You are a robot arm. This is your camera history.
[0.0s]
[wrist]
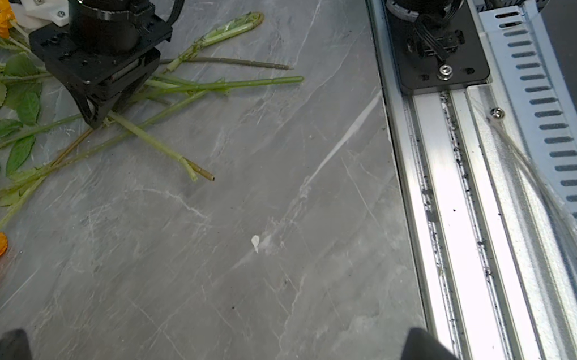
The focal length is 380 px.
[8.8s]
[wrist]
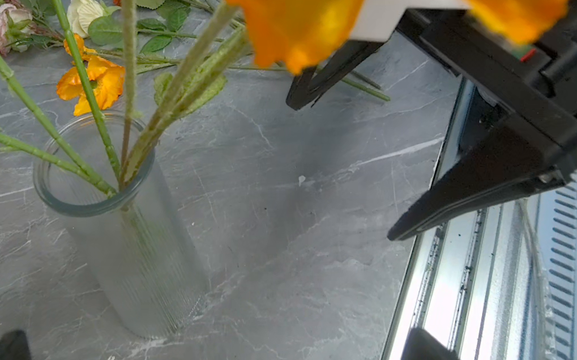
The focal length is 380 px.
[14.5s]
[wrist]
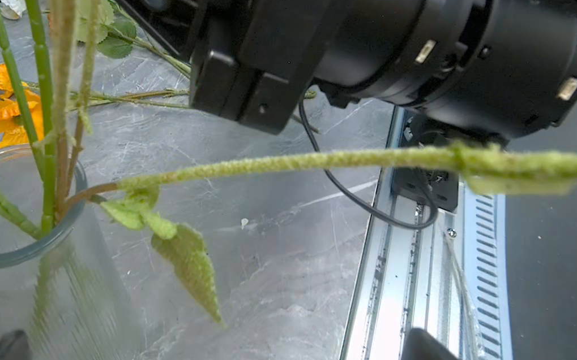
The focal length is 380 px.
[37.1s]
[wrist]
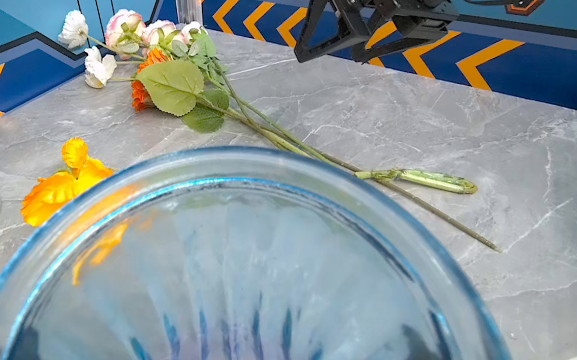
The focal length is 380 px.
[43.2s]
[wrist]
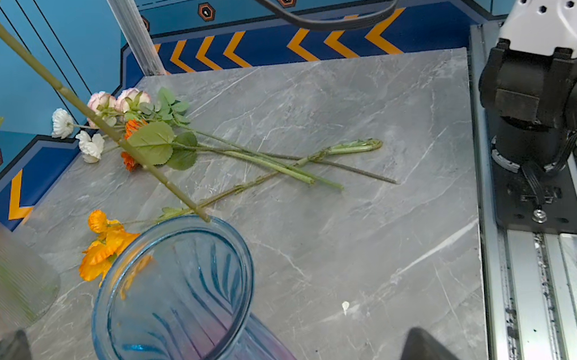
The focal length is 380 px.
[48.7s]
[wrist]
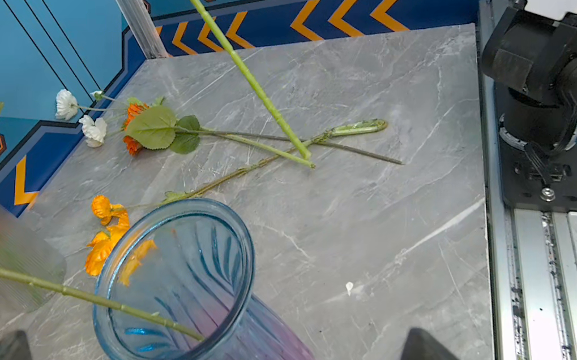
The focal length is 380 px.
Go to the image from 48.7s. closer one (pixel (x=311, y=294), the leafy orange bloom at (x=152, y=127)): pixel (x=311, y=294)
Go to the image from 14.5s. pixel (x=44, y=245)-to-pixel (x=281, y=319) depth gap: 8 inches
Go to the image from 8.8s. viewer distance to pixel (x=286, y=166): 18 inches
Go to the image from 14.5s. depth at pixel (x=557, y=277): 18 inches
